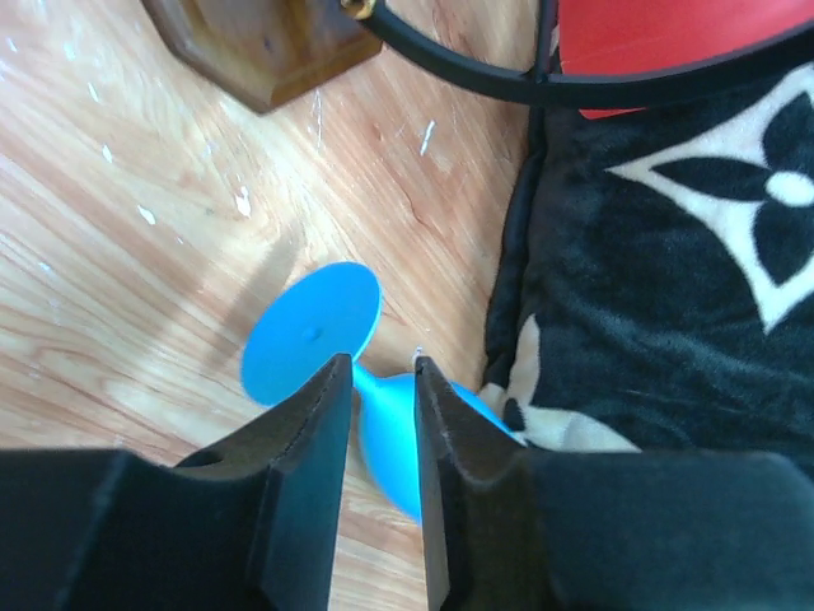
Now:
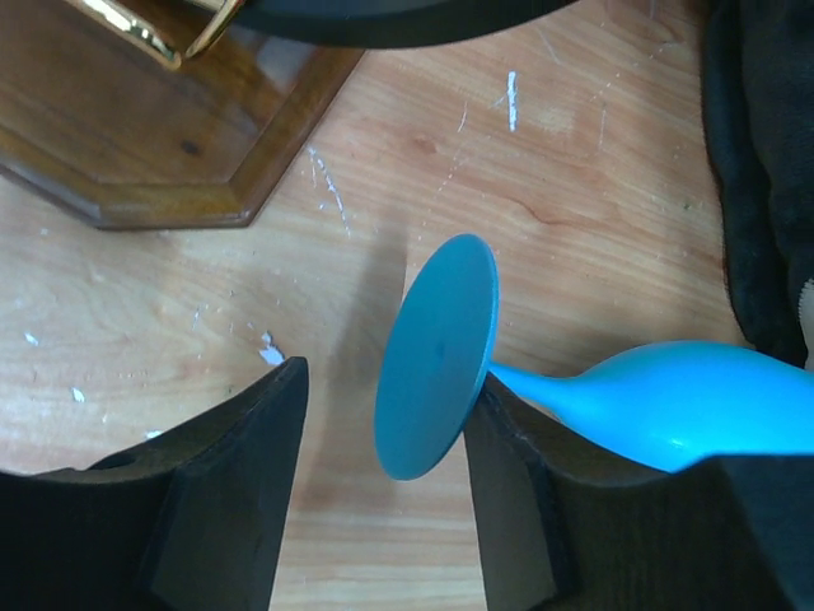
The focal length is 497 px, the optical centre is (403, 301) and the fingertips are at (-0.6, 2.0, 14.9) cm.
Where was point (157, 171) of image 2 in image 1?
[241, 44]
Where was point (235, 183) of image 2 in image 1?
[277, 87]
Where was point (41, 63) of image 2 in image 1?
out of view
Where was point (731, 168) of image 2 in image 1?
[512, 246]
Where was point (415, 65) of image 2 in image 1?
[389, 83]
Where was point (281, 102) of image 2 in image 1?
[324, 56]
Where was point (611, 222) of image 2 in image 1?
[447, 240]
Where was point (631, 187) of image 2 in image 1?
[463, 227]
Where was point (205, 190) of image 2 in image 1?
[260, 79]
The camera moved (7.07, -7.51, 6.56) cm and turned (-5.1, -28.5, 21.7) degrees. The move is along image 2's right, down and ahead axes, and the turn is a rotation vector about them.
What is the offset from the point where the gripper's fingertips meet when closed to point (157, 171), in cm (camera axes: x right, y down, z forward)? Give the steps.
Same point in image 1: (241, 44)
Lens distortion: small
With the camera's turn undone = (241, 44) rotated by (5.1, 28.5, -21.7) degrees = (398, 40)
Disparity in x = 398 - 157 = 241 px
Pixels from centre = 398 - 403 = -5 px
Depth = (focal length * move right - pixels from centre * move ahead) / disparity = (497 * 7.07 - (-5) * 6.56) / 241 = (3513.79 - (-32.8)) / 241 = 3546.59 / 241 = 14.7 cm
Right of the camera = (x - centre x) * depth / focal length = (157 - 403) * 14.7 / 497 = -7.3 cm
Down from the camera = (y - centre y) * depth / focal length = (171 - 301) * 14.7 / 497 = -3.8 cm
From the fingertips = (right, down, depth) - fingertips = (-7.3, -3.8, 14.7) - (-0.6, 2.0, 14.9) = (-6.7, -5.8, -0.2) cm
If I closed now, would that point be between the fingertips? no
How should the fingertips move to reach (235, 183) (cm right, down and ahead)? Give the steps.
Same point in image 1: (277, 87)
Lens distortion: small
With the camera's turn undone = (277, 87) rotated by (5.1, 28.5, -21.7) degrees = (443, 58)
Disparity in x = 443 - 235 = 208 px
Pixels from centre = 443 - 403 = 40 px
Depth = (focal length * move right - pixels from centre * move ahead) / disparity = (497 * 7.07 - 40 * 6.56) / 208 = (3513.79 - 262.4) / 208 = 3251.39 / 208 = 15.6 cm
Right of the camera = (x - centre x) * depth / focal length = (235 - 403) * 15.6 / 497 = -5.3 cm
Down from the camera = (y - centre y) * depth / focal length = (183 - 301) * 15.6 / 497 = -3.7 cm
From the fingertips = (right, down, depth) - fingertips = (-5.3, -3.7, 15.6) - (-0.6, 2.0, 14.9) = (-4.7, -5.7, 0.7) cm
If I closed now, would that point be between the fingertips? no
